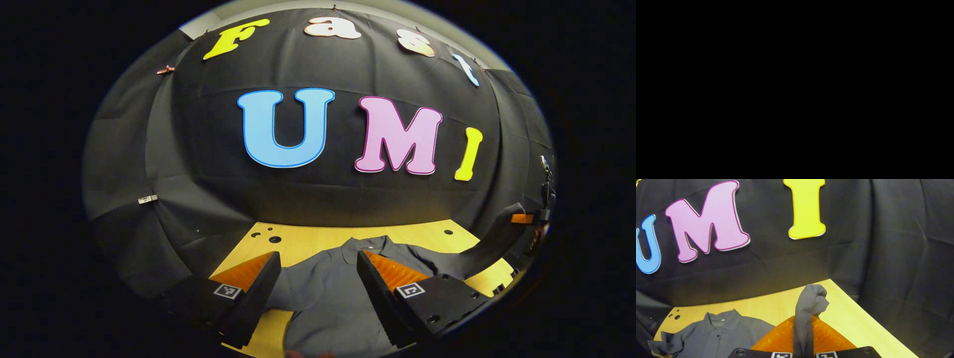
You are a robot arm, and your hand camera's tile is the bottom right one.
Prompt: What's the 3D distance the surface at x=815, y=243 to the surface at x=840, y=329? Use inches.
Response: 16 in.

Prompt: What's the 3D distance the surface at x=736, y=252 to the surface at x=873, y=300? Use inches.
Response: 29 in.

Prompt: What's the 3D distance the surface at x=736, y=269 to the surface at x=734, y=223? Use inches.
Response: 9 in.

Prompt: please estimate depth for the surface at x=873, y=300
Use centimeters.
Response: 61 cm.

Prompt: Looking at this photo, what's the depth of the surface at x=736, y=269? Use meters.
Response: 0.53 m.

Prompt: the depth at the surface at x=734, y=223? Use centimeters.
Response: 43 cm.

